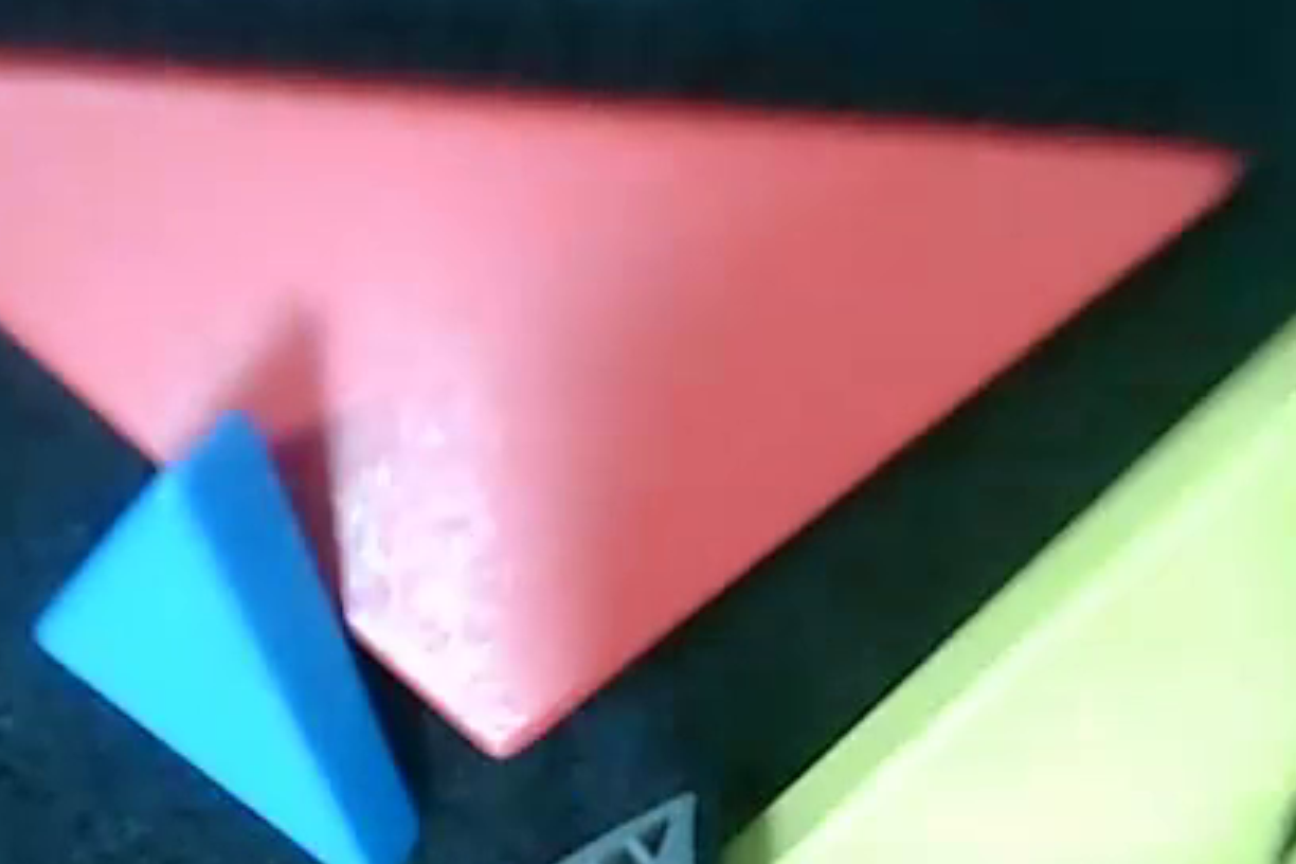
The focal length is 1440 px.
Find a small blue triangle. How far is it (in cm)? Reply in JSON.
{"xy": [195, 621], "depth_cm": 10.2}
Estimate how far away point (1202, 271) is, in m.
0.103
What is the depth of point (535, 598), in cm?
10.8
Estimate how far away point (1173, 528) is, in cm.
10.2
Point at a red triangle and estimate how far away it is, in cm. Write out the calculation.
Pixel: (560, 354)
Edge pixels: (476, 737), (523, 97)
Span in pixels = sqrt((523 - 476)^2 + (737 - 97)^2) = 642 px
Actual span ≈ 4.8 cm
Distance from the camera = focal length * actual span / span in pixels = 1440 * 4.8 / 642 = 10.8 cm
